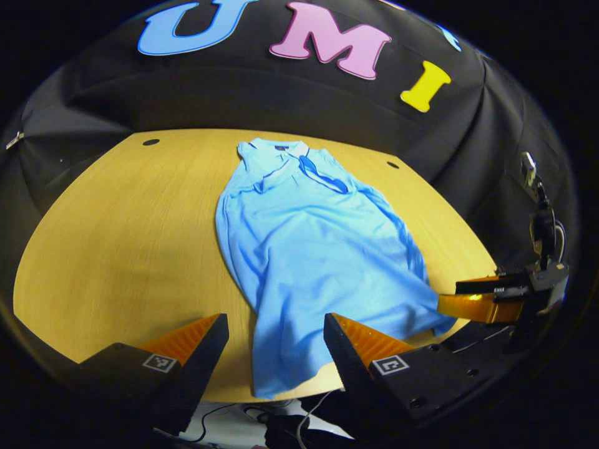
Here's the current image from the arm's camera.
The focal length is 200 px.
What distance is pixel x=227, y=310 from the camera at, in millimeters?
173mm.
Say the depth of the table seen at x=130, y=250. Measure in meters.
0.181m.
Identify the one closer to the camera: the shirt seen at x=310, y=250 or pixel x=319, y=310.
Pixel x=319, y=310.
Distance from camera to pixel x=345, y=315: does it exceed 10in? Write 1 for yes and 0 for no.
0
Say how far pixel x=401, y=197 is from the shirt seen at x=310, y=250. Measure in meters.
0.347m.
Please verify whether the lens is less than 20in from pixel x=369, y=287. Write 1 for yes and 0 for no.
1
